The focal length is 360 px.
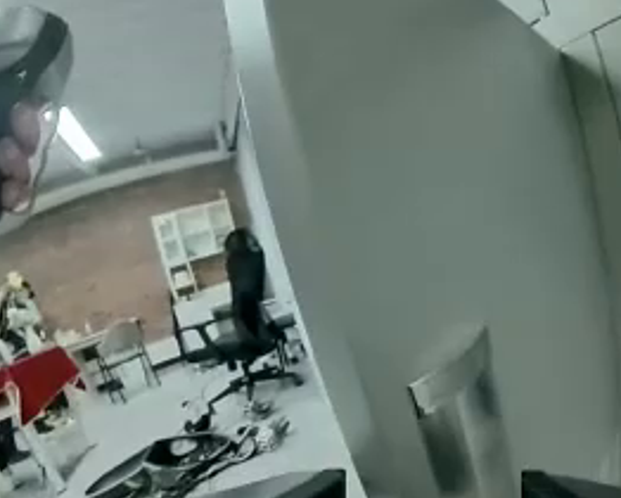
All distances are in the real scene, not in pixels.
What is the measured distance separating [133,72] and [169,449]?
10.085ft

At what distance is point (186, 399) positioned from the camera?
112.83 inches

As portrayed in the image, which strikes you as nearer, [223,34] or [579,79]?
[579,79]

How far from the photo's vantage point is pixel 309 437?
169.0 centimetres

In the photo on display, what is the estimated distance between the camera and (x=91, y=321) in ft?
14.682

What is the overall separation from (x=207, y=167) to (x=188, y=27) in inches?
92.93

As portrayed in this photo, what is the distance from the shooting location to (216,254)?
4.907 metres

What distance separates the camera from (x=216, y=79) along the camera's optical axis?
147.77 inches

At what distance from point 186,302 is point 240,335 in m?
2.497

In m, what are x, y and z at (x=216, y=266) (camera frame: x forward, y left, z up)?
(4.881, 1.225, -0.218)

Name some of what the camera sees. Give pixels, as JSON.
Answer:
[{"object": "door panel", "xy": [404, 216]}]

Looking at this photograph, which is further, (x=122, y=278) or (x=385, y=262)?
(x=122, y=278)

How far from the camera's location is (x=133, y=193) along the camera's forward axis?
15.806 ft

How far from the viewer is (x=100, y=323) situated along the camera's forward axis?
4497 millimetres

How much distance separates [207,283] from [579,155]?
4886mm

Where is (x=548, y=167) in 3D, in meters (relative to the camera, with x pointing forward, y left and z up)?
(0.157, -0.119, 0.047)

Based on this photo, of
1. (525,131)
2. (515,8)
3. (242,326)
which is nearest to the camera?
(525,131)

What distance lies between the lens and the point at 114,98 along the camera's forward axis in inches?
138.34
